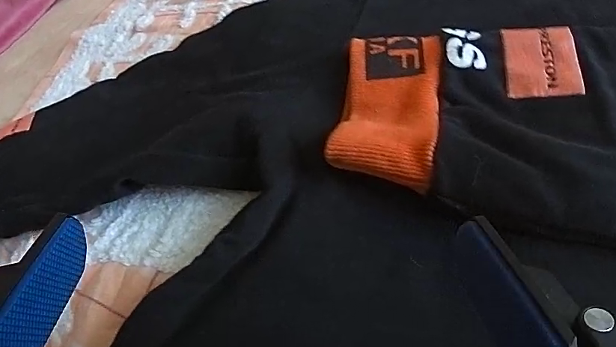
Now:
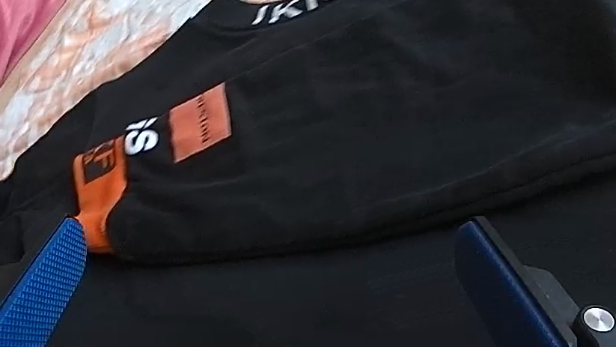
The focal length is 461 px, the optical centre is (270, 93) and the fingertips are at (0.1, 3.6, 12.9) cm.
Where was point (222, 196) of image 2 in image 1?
[595, 165]
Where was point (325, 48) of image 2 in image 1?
out of view
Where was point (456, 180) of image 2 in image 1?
out of view
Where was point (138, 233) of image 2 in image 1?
[488, 176]
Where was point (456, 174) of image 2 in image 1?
out of view
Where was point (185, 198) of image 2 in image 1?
[551, 152]
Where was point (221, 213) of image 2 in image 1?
[603, 186]
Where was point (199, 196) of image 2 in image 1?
[567, 155]
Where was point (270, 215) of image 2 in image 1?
out of view
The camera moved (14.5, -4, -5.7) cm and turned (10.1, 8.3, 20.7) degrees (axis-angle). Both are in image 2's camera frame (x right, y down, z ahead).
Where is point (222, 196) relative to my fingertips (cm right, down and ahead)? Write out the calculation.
In image 1: (595, 165)
Lens distortion: too large to triangulate
Depth ≈ 22.3 cm
Right of the camera = (x − centre x) × depth ÷ focal length = (222 − 270) × 22.3 ÷ 461 = -2.3 cm
Down from the camera = (y − centre y) × depth ÷ focal length = (196 − 93) × 22.3 ÷ 461 = 5.0 cm
Offset = (right, down, depth) − fingertips = (-2.3, 5.0, 22.3) − (0.1, 3.6, 12.9) = (-2.4, 1.4, 9.4) cm
Between the fingers? no
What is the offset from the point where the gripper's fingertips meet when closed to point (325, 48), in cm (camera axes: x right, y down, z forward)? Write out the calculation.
In image 1: out of view, so can't triangulate
Depth ≈ 27.1 cm
Right of the camera = (x − centre x) × depth ÷ focal length = (325 − 270) × 27.1 ÷ 461 = 3.2 cm
Down from the camera = (y − centre y) × depth ÷ focal length = (48 − 93) × 27.1 ÷ 461 = -2.6 cm
Offset = (right, down, depth) − fingertips = (3.2, -2.6, 27.1) − (0.1, 3.6, 12.9) = (3.1, -6.2, 14.2) cm
Between the fingers? no
